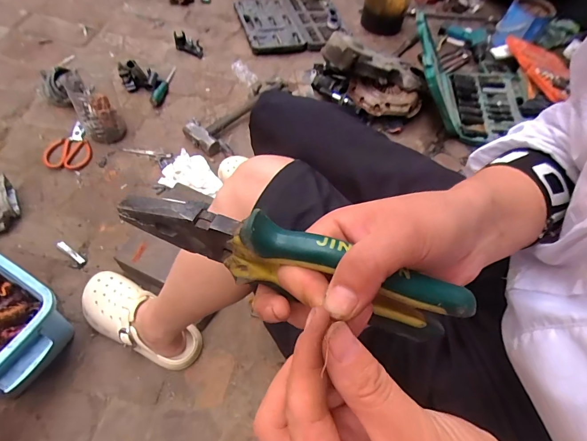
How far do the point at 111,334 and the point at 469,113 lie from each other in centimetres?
115.6

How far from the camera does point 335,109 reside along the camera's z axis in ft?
1.36

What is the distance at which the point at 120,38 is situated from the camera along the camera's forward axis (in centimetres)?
109.7

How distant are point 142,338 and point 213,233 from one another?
1.709ft

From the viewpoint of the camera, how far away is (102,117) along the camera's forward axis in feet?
2.77

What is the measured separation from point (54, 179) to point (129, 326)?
45.4cm

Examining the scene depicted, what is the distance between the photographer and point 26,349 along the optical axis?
543 millimetres

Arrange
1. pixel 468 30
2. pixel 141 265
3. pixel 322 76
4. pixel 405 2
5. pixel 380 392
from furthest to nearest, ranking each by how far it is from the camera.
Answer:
pixel 468 30, pixel 405 2, pixel 322 76, pixel 141 265, pixel 380 392

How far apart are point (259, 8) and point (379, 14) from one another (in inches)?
17.83

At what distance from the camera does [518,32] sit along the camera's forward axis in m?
1.32

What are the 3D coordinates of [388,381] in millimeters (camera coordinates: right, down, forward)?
(39, 66, 146)

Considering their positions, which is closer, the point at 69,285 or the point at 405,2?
the point at 69,285

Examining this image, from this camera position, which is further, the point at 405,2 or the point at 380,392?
the point at 405,2

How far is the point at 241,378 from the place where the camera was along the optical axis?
26.66 inches

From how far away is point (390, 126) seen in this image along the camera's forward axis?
42.38 inches

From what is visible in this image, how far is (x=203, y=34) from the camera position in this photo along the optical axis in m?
1.18

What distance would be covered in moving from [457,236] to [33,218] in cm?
89.5

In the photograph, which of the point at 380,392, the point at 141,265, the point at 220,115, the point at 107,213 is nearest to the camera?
the point at 380,392

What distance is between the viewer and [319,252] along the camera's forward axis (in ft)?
0.59

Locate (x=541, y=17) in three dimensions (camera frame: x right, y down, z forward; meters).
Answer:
(0.917, -0.752, 1.310)

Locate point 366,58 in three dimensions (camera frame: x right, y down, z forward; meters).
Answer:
(0.204, -0.451, 0.990)

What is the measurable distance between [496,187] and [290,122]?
0.781ft

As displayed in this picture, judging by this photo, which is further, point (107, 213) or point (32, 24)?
point (32, 24)
